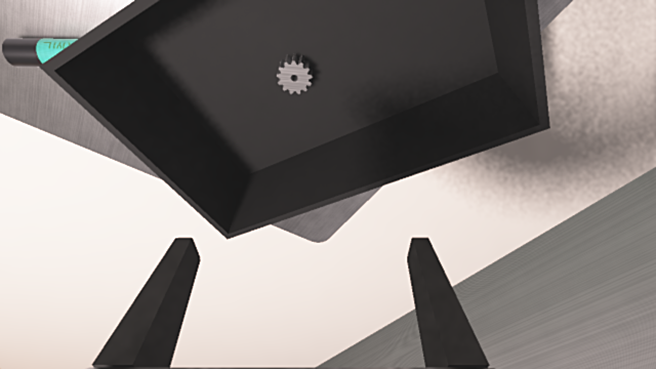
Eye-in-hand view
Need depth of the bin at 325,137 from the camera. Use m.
0.326 m
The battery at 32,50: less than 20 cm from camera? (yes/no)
No
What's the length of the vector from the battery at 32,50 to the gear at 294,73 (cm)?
19.4 cm
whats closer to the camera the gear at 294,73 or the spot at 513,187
The gear at 294,73
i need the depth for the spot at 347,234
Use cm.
42.3 cm
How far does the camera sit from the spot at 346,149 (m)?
0.306 m
